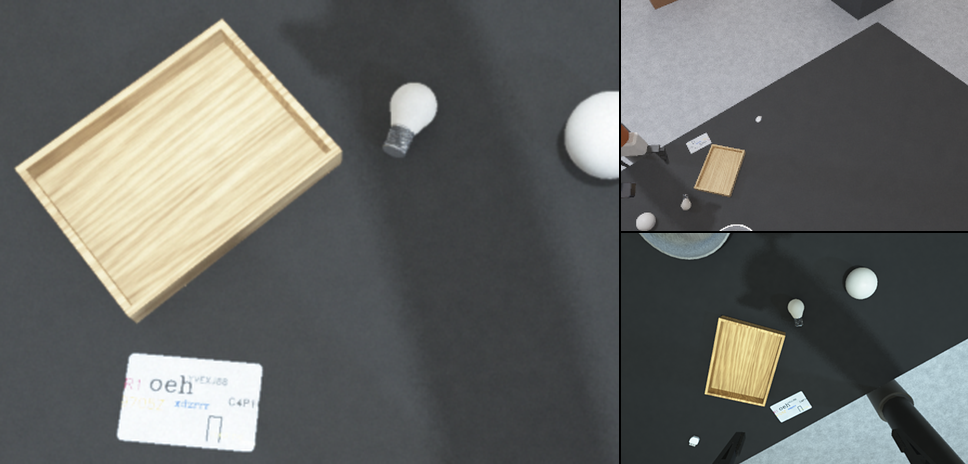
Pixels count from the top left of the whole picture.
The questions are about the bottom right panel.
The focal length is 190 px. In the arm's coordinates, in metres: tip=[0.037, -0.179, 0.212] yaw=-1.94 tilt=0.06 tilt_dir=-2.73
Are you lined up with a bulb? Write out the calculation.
Bulb: at (796, 311)
Where the gripper would land: (801, 323)
Offset right in the picture ≈ -0.010 m
Offset up in the picture ≈ 0.031 m
Picture right, in the arm's axes = (cos(yaw), sin(yaw)) = (cos(-1.94), sin(-1.94)) = (-0.361, -0.933)
Picture up, in the arm's axes = (-sin(yaw), cos(yaw)) = (0.933, -0.361)
Move = offset right × picture right + offset up × picture up = -0.010 × (-0.361, -0.933) + 0.031 × (0.933, -0.361) = (0.033, -0.002) m
Target = tip + move = (0.037, -0.179) + (0.033, -0.002) = (0.070, -0.181) m
Distance to move = √(0.033² + (-0.002)²) = 0.033 m
Lined up (within 0.02 m)? 0.033 ≥ 0.02, so no
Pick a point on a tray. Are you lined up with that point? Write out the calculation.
Tray: at (744, 360)
Where the gripper would land: (801, 323)
Offset right in the picture ≈ -0.126 m
Offset up in the picture ≈ -0.082 m
Picture right, in the arm's axes = (cos(yaw), sin(yaw)) = (cos(-1.94), sin(-1.94)) = (-0.361, -0.933)
Picture up, in the arm's axes = (-sin(yaw), cos(yaw)) = (0.933, -0.361)
Move = offset right × picture right + offset up × picture up = -0.126 × (-0.361, -0.933) + (-0.082) × (0.933, -0.361) = (-0.031, 0.147) m
Target = tip + move = (0.037, -0.179) + (-0.031, 0.147) = (0.006, -0.032) m
Distance to move = √((-0.031)² + 0.147²) = 0.150 m
Lined up (within 0.02 m)? 0.150 ≥ 0.02, so no
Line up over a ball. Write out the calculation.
Ball: at (861, 283)
Where the gripper would land: (801, 323)
Offset right in the picture ≈ 0.101 m
Offset up in the picture ≈ 0.082 m
Picture right, in the arm's axes = (cos(yaw), sin(yaw)) = (cos(-1.94), sin(-1.94)) = (-0.361, -0.933)
Picture up, in the arm's axes = (-sin(yaw), cos(yaw)) = (0.933, -0.361)
Move = offset right × picture right + offset up × picture up = 0.101 × (-0.361, -0.933) + 0.082 × (0.933, -0.361) = (0.040, -0.124) m
Target = tip + move = (0.037, -0.179) + (0.040, -0.124) = (0.077, -0.303) m
Distance to move = √(0.040² + (-0.124)²) = 0.130 m
Lined up before the move (within 0.02 m)? 0.130 ≥ 0.02, so no
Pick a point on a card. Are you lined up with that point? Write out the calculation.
Card: at (791, 406)
Where the gripper would land: (801, 323)
Offset right in the picture ≈ -0.026 m
Offset up in the picture ≈ -0.210 m
Picture right, in the arm's axes = (cos(yaw), sin(yaw)) = (cos(-1.94), sin(-1.94)) = (-0.361, -0.933)
Picture up, in the arm's axes = (-sin(yaw), cos(yaw)) = (0.933, -0.361)
Move = offset right × picture right + offset up × picture up = -0.026 × (-0.361, -0.933) + (-0.210) × (0.933, -0.361) = (-0.187, 0.100) m
Target = tip + move = (0.037, -0.179) + (-0.187, 0.100) = (-0.150, -0.079) m
Distance to move = √((-0.187)² + 0.100²) = 0.212 m
Lined up (within 0.02 m)? 0.212 ≥ 0.02, so no
